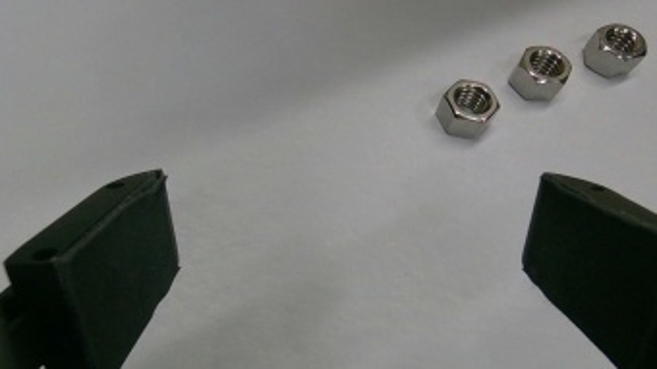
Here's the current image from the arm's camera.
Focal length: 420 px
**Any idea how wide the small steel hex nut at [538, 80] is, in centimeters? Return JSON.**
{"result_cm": 1.9}

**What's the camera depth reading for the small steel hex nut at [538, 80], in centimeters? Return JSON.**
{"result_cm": 17.7}

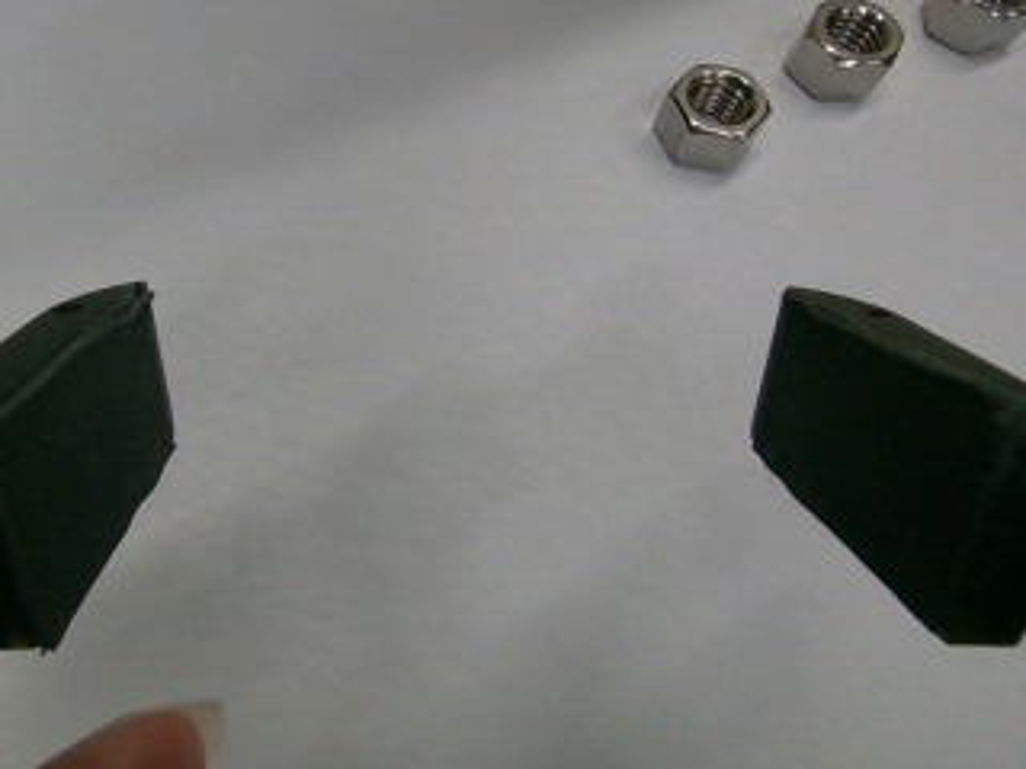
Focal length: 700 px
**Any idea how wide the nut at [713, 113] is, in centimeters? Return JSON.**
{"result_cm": 2.1}

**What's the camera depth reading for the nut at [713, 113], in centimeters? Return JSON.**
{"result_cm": 16.2}

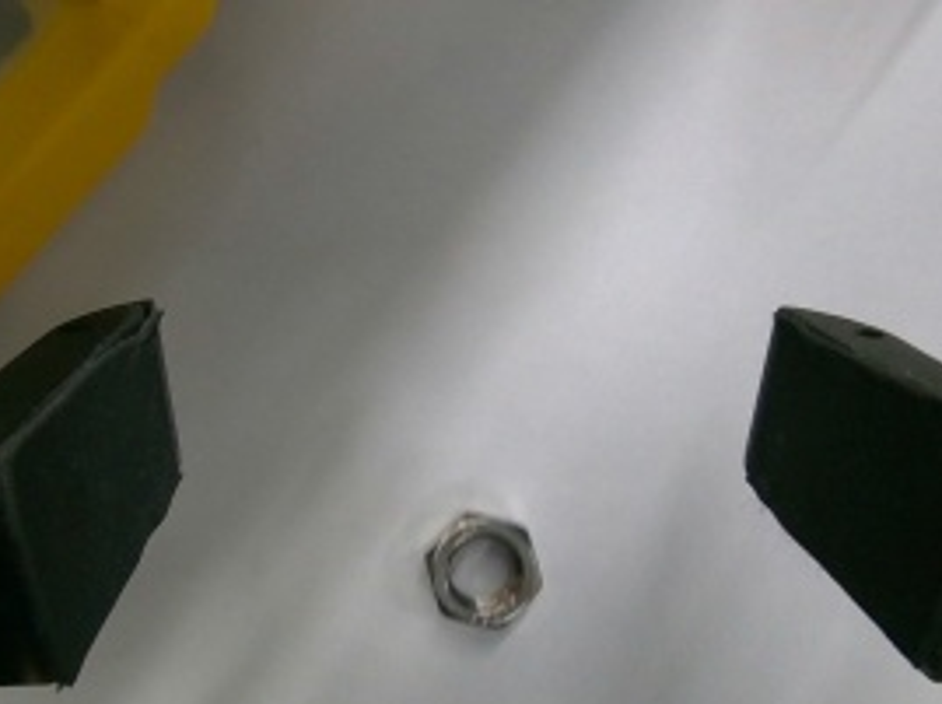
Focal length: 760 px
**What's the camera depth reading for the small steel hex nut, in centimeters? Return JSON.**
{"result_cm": 15.5}

